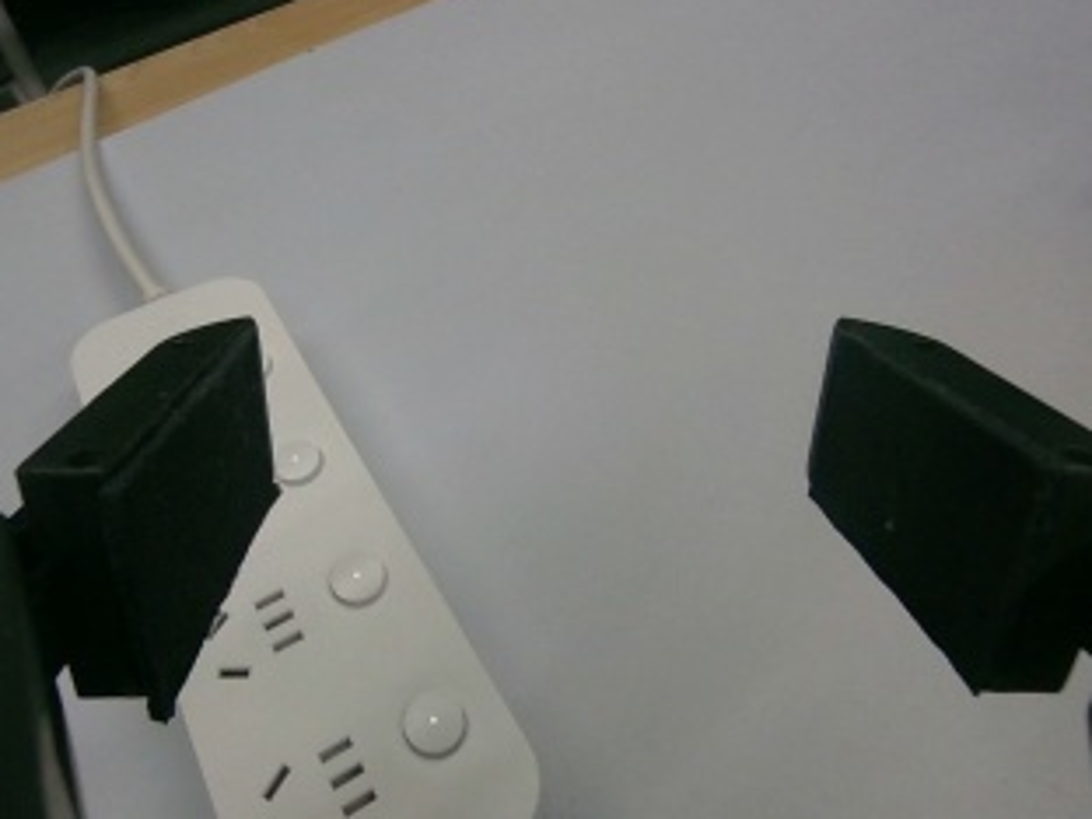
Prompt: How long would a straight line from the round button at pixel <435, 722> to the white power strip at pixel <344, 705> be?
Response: 0.9 inches

